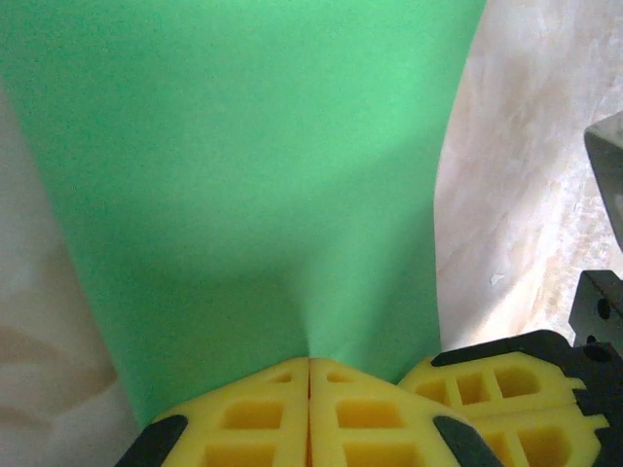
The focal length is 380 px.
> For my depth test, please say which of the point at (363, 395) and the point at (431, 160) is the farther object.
the point at (431, 160)
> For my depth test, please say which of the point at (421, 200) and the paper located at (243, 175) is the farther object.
the point at (421, 200)
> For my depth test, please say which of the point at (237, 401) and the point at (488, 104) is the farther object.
the point at (488, 104)
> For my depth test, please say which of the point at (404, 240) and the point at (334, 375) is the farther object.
the point at (404, 240)
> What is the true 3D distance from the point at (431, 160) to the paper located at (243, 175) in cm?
about 6.5 cm
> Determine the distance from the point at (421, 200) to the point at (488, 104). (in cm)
about 4.6 cm
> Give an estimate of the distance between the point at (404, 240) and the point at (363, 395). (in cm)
about 5.3 cm
